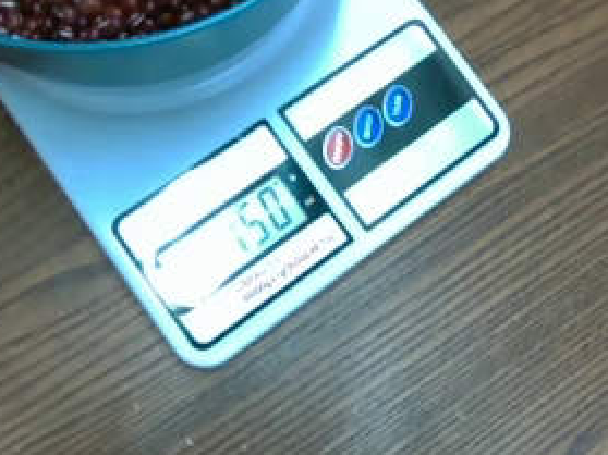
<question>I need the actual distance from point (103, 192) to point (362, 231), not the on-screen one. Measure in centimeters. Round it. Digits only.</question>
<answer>9</answer>
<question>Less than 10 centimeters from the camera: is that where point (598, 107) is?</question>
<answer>no</answer>
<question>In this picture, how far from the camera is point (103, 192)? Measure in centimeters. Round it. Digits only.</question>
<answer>25</answer>
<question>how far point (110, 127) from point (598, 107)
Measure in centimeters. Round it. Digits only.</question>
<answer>20</answer>
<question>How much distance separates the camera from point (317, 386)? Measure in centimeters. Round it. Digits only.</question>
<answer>26</answer>
